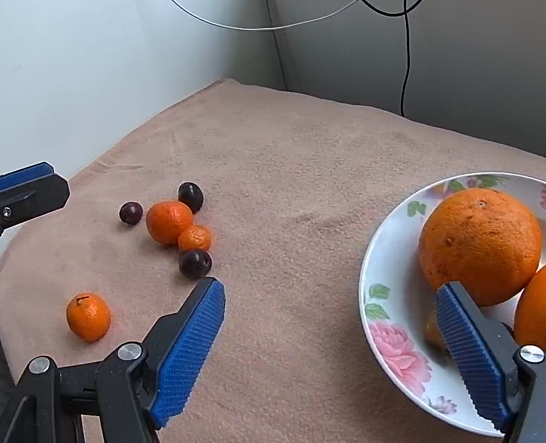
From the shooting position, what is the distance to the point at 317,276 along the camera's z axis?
0.744 feet

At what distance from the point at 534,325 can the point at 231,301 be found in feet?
0.601

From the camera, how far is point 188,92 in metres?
0.489

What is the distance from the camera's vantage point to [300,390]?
17.3 centimetres

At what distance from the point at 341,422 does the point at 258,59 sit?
1.862 feet

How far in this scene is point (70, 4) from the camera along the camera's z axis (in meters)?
0.297

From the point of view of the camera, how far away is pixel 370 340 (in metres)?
0.154

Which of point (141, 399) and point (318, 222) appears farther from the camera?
point (318, 222)

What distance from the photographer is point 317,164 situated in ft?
1.000

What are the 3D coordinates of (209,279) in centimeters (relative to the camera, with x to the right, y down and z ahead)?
(-2.2, 2.0, 11.3)

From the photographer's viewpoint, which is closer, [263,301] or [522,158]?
[263,301]

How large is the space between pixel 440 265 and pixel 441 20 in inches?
13.56

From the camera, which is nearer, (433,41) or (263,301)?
(263,301)

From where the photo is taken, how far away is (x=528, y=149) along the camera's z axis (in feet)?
1.155

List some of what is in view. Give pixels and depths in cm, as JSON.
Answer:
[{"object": "floral bowl", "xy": [370, 266], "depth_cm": 18.6}]

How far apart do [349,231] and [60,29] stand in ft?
1.320

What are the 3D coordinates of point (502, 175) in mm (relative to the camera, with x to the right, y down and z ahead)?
(159, -30, 197)

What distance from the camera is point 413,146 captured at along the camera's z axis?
0.952 feet
